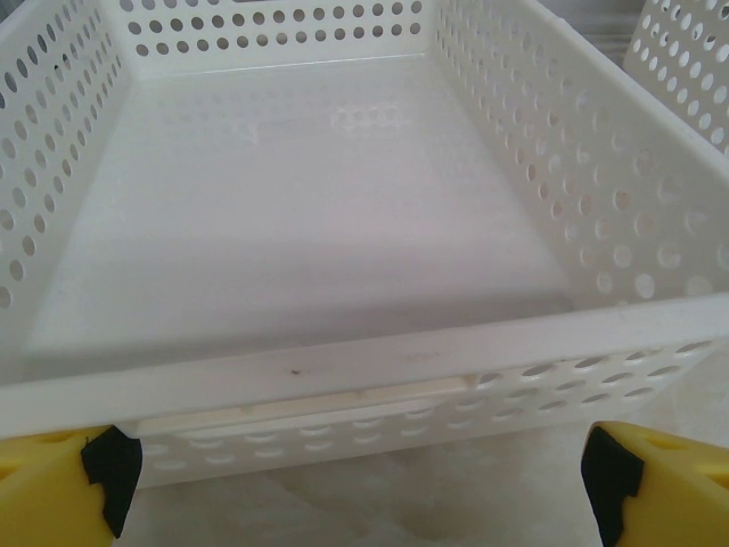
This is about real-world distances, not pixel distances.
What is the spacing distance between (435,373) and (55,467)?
0.067 m

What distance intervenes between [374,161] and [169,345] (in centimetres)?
15.3

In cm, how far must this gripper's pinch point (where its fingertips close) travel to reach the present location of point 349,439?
4.3

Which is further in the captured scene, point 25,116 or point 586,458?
point 25,116

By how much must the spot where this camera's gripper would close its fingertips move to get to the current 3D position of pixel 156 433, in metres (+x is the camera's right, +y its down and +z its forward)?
(-0.048, 0.002, 0.011)

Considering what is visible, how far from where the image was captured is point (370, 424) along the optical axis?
0.126 meters

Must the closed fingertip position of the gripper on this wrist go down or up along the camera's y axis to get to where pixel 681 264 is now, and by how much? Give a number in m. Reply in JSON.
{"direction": "up", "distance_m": 0.038}

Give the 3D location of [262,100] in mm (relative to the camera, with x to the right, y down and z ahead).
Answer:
(-67, -124, 315)

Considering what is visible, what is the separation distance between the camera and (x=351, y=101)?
30.9 centimetres

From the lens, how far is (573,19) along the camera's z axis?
0.384 metres

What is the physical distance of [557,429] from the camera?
0.523ft

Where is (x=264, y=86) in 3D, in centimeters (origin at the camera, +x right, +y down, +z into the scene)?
(-6.8, -14.1, 32.9)

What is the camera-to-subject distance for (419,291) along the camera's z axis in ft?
0.653

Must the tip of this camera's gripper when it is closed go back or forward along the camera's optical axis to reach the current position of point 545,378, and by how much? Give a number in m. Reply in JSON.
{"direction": "forward", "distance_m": 0.023}

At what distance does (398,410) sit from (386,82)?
0.272 m

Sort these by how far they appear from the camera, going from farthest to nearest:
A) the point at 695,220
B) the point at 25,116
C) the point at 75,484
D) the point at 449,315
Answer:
the point at 25,116
the point at 449,315
the point at 695,220
the point at 75,484

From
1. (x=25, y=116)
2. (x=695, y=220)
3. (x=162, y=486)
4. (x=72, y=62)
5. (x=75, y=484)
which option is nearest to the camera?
(x=75, y=484)

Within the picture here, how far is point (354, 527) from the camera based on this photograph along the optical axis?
14.0 centimetres

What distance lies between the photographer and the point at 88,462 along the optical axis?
0.258 ft

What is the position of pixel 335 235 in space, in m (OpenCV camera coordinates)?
(-0.011, -0.021, 0.225)

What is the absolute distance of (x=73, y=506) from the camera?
0.075 meters

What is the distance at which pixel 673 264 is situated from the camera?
138 millimetres

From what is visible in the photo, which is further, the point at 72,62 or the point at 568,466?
the point at 72,62

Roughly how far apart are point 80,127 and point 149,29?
0.373ft

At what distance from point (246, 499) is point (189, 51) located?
0.320m

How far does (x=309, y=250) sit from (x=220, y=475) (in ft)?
0.356
